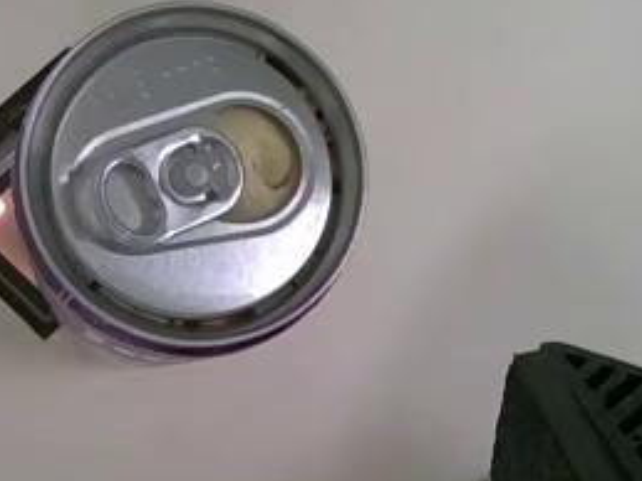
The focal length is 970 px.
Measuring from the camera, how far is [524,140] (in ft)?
1.098

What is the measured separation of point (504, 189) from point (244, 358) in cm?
10.4

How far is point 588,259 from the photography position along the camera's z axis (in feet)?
1.098

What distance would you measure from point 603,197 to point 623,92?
0.038 meters

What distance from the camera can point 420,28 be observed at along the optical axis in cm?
33.1

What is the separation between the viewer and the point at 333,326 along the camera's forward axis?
1.013 ft

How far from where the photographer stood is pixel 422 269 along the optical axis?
31.9cm

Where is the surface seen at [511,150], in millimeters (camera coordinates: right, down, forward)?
(63, -30, 333)

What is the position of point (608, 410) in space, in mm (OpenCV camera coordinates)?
(30, 18, 103)

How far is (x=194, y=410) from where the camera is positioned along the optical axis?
11.56 inches

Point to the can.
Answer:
(194, 182)

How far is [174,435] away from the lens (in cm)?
29.1

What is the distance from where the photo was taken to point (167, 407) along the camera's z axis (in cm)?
29.2

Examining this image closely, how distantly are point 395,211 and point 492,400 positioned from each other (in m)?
0.069
